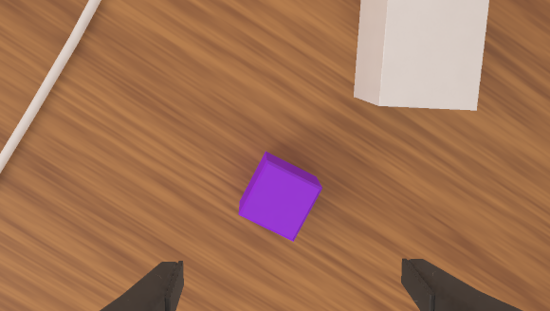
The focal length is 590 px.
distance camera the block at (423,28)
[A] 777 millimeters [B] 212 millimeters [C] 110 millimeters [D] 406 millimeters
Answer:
[B] 212 millimeters
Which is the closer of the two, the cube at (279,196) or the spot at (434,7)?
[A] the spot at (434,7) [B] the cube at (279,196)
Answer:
[A] the spot at (434,7)
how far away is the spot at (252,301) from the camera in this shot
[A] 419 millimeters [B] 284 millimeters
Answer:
[B] 284 millimeters
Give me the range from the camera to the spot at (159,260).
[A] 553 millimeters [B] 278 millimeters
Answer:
[B] 278 millimeters
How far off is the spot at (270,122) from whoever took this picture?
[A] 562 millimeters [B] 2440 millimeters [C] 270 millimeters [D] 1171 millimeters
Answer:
[C] 270 millimeters
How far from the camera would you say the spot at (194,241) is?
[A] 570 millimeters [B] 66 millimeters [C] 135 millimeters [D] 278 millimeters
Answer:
[D] 278 millimeters
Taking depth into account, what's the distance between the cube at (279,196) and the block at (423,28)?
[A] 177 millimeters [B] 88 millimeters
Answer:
[B] 88 millimeters
